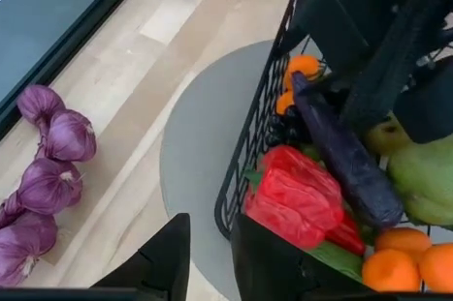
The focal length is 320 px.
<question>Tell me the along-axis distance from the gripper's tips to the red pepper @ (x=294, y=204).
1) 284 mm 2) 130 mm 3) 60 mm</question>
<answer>2)</answer>
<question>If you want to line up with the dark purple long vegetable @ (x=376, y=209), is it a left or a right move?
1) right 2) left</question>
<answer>1)</answer>
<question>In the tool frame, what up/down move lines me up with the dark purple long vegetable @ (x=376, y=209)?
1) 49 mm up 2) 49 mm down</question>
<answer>2)</answer>
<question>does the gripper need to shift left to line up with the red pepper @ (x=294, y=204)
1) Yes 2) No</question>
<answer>2)</answer>
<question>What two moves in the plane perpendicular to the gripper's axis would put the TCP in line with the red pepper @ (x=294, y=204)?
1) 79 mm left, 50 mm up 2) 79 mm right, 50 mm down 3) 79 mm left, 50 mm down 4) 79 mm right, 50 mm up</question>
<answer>2)</answer>
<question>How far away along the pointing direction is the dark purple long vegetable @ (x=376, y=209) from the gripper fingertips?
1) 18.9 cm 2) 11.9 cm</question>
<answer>2)</answer>
